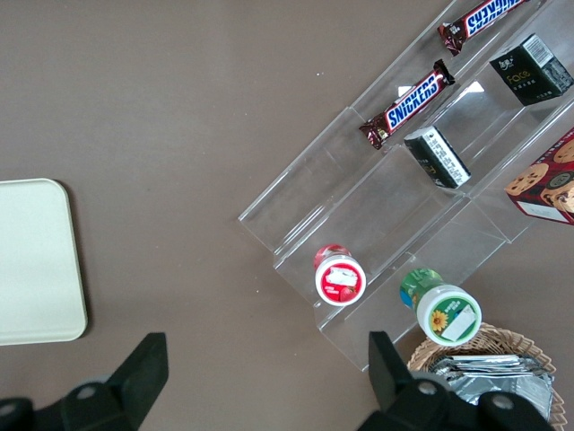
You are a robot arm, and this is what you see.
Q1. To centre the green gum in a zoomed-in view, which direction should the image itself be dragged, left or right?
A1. left

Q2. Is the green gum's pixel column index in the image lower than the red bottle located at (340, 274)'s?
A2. no

